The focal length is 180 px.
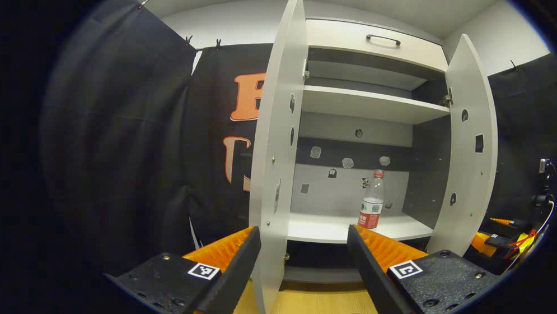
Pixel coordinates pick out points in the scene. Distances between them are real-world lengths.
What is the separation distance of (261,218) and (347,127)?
1.961ft

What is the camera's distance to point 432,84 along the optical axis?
0.42 meters

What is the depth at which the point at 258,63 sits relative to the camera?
0.91 metres

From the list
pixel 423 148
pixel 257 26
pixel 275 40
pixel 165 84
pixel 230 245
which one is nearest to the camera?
pixel 230 245

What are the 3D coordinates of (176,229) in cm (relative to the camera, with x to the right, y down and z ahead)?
(-56.9, 45.3, 78.4)

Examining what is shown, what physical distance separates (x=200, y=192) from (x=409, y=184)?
103.7 centimetres

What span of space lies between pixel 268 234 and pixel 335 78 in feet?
2.31

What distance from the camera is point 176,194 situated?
82.4 cm

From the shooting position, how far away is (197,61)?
99.2 cm

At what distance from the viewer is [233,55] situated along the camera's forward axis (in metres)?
0.96

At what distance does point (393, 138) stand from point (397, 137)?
21 mm

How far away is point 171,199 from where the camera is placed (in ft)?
2.58

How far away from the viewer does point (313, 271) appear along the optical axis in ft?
1.55

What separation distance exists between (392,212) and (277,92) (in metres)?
0.74

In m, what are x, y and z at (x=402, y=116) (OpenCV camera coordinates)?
(0.447, -0.161, 0.518)

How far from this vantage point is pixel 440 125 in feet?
1.34

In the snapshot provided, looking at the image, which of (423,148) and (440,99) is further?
(423,148)

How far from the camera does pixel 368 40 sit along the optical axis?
39.1 cm

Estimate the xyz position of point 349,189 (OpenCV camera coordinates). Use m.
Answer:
(0.278, 0.151, 0.663)

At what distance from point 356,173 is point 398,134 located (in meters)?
0.27

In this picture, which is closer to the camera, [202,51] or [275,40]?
[275,40]

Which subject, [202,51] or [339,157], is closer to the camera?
[339,157]

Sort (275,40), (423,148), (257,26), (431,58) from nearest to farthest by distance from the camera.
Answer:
(275,40) < (431,58) < (423,148) < (257,26)
